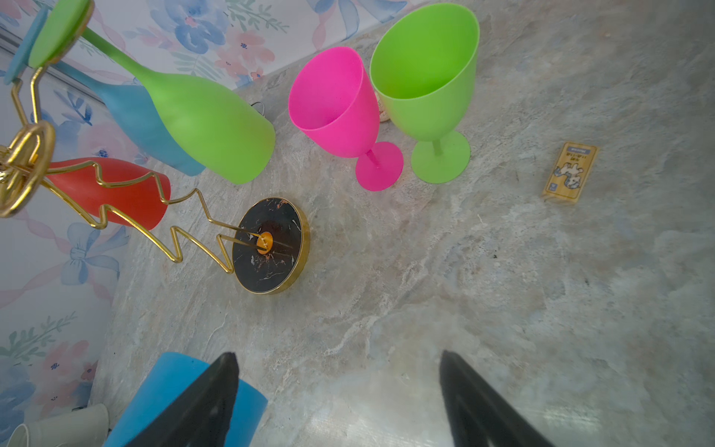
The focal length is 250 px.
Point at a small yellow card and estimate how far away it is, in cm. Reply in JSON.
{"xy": [572, 168], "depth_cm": 25.9}
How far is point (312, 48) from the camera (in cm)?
52.8
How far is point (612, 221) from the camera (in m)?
0.25
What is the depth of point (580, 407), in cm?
22.6
